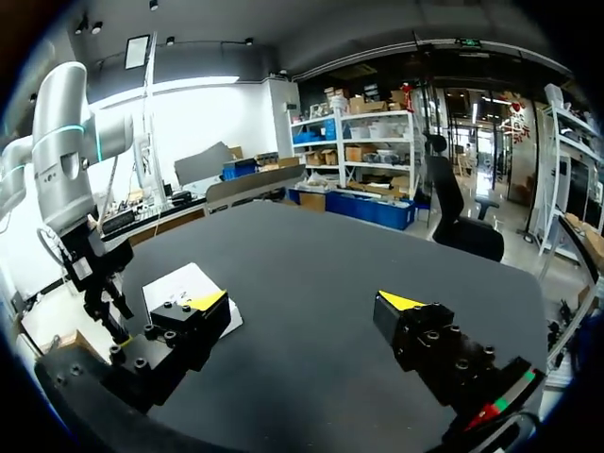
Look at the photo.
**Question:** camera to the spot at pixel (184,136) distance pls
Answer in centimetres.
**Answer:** approx. 265 cm

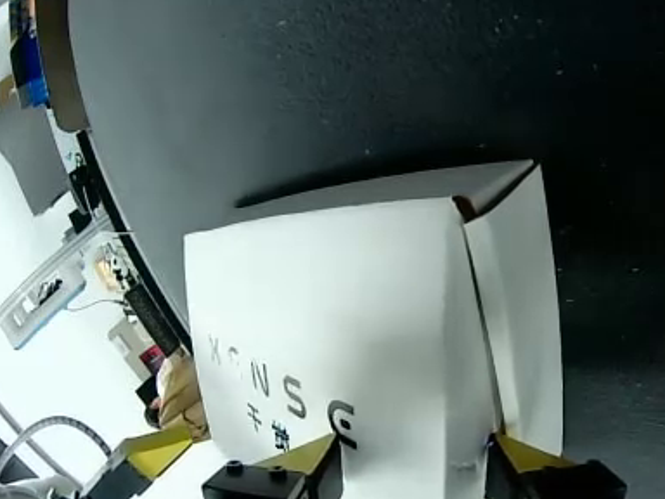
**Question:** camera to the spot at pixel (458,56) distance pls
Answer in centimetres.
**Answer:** approx. 9 cm

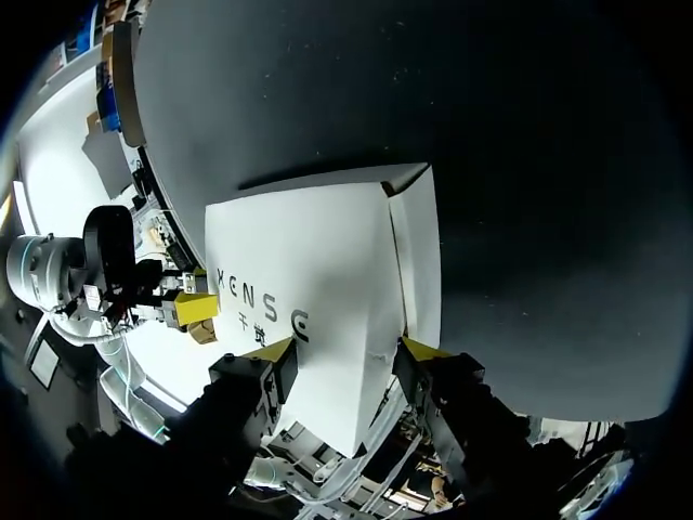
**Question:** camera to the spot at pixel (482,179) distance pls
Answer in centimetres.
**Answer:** approx. 8 cm

